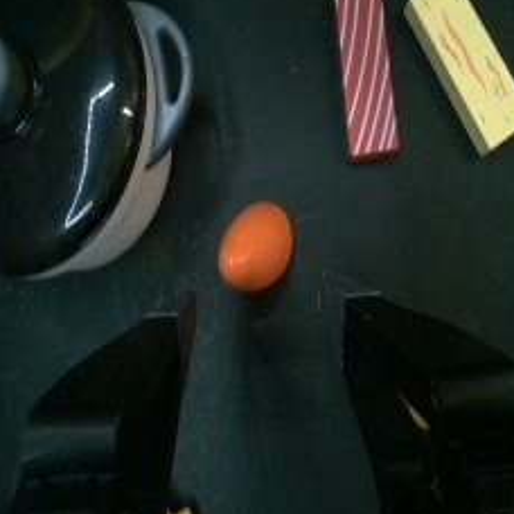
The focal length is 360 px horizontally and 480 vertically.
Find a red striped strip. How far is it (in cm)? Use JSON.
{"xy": [366, 61], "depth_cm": 19.0}
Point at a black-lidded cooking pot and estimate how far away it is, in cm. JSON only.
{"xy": [61, 120], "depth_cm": 14.4}
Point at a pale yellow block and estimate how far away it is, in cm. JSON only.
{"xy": [479, 55], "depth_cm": 18.4}
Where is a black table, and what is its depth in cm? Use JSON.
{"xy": [479, 242], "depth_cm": 18.7}
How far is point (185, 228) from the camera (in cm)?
20.6
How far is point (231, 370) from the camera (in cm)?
19.8
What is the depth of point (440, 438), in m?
0.069
